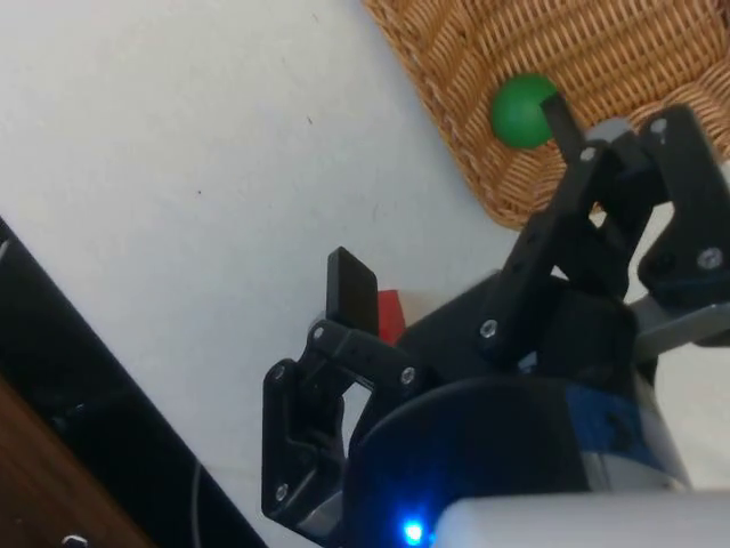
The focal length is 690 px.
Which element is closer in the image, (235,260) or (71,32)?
(71,32)

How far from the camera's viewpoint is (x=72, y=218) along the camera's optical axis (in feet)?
1.914

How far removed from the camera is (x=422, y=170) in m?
0.500

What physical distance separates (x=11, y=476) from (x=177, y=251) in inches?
19.40

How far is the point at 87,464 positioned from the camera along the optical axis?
0.879 m

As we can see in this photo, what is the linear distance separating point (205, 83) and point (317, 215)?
125 millimetres

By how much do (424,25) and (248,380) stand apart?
38.6 cm

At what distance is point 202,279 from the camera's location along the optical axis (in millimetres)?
598

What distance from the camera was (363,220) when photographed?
53.5cm

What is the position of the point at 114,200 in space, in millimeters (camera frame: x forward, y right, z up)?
(565, -204, 70)

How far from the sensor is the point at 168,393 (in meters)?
0.693

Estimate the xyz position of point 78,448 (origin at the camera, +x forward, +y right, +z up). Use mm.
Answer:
(863, -357, -199)

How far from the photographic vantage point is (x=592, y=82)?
1.406ft

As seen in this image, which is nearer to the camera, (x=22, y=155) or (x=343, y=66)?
(x=343, y=66)

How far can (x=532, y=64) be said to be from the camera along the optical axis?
42.9 centimetres

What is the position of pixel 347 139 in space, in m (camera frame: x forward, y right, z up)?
(0.497, -0.014, 0.105)

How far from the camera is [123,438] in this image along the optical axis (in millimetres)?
828

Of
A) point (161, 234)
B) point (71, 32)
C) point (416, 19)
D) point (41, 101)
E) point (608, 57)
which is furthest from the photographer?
point (161, 234)

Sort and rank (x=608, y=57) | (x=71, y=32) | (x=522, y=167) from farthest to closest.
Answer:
(x=71, y=32)
(x=522, y=167)
(x=608, y=57)

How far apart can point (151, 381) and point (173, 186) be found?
23.1 centimetres

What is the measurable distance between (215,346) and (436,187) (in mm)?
268

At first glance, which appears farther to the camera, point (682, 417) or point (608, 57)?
point (682, 417)

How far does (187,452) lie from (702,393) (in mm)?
506
